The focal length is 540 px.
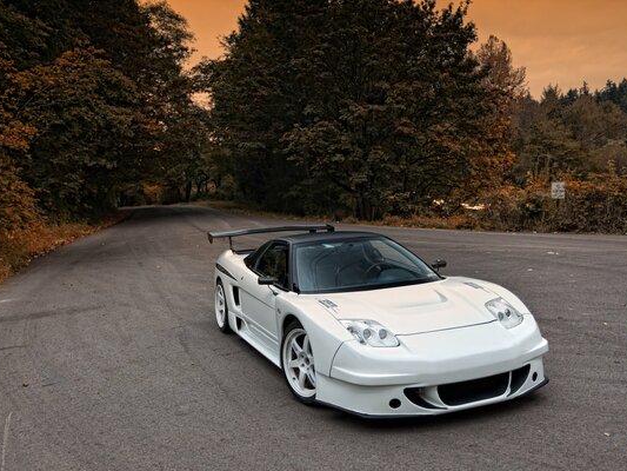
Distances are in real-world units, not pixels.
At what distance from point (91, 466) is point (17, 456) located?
60 centimetres

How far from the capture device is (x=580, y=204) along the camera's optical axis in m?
17.5

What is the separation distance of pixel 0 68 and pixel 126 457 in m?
12.9

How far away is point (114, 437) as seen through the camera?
12.3ft

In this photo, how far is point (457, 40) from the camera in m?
27.1

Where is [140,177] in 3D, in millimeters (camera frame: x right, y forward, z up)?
(-13419, 41203, 4519)

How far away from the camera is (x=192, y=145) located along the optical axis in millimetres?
33411

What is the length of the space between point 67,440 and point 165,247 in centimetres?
1217

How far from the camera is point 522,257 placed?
1126cm

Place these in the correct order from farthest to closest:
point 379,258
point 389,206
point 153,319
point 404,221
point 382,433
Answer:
point 389,206
point 404,221
point 153,319
point 379,258
point 382,433

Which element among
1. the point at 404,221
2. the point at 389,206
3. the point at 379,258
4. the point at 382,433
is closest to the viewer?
the point at 382,433

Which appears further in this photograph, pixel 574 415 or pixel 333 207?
pixel 333 207

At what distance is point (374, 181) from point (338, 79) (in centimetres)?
566

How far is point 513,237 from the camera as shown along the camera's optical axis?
51.0ft

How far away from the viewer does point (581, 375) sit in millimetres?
4547

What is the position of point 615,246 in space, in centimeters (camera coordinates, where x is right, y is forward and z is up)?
(696, 1252, -26)

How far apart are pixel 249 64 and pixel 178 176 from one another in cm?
3352

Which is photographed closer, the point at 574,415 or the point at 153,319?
the point at 574,415

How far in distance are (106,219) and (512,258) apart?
2779cm

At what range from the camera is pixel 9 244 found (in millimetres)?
13078

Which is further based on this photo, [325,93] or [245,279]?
[325,93]

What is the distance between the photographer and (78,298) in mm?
8779

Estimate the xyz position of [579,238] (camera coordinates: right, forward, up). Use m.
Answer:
(7.23, 14.77, -0.08)
